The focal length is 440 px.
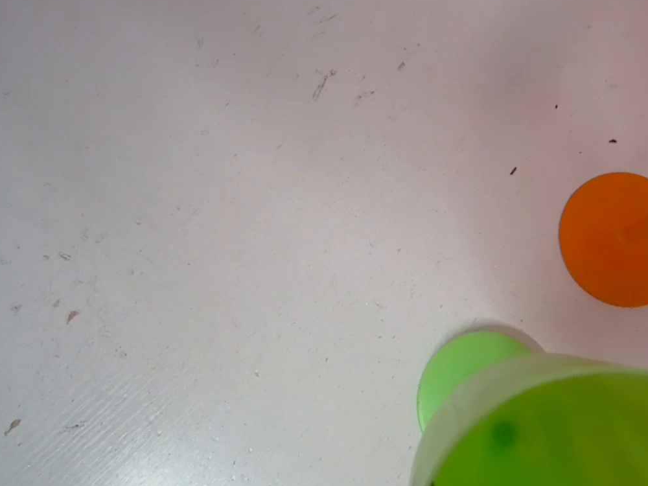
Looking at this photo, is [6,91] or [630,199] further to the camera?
[6,91]

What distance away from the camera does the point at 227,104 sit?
0.980 ft

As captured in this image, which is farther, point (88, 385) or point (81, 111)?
point (81, 111)

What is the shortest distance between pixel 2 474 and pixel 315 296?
0.645ft

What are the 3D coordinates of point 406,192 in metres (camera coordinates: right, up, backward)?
(0.051, 0.028, -0.262)

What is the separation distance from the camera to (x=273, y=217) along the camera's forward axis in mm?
276

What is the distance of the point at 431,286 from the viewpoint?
247 mm

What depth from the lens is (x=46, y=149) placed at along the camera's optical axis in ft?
1.038

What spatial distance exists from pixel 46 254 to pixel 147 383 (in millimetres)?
100

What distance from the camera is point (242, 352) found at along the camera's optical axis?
261 mm

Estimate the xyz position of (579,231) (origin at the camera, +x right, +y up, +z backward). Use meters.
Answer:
(0.150, 0.006, -0.233)

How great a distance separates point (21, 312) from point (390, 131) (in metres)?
0.243

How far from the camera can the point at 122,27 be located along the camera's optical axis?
32.6 centimetres

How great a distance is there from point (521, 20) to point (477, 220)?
0.131 m

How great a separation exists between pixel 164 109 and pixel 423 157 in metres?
0.168

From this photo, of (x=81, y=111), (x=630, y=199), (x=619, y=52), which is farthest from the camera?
(x=81, y=111)

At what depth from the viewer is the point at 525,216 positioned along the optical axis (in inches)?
9.59

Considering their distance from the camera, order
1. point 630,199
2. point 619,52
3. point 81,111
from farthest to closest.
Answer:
point 81,111 > point 619,52 > point 630,199

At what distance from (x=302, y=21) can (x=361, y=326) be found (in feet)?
0.630

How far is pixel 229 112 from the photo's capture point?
0.974 feet

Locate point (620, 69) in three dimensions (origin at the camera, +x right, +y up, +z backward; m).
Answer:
(0.187, 0.103, -0.251)

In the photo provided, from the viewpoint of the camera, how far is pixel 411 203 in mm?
260

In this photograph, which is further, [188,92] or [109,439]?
[188,92]
